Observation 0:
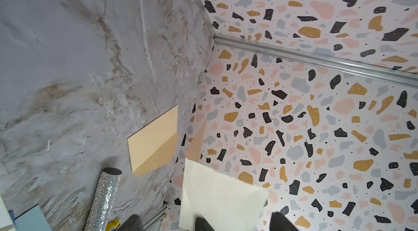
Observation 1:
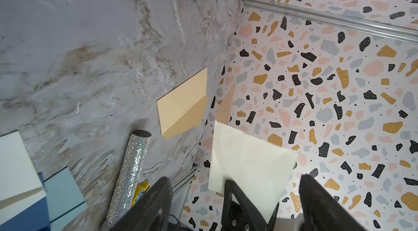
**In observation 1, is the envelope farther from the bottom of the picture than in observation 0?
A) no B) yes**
B

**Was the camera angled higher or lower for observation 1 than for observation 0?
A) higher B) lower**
B

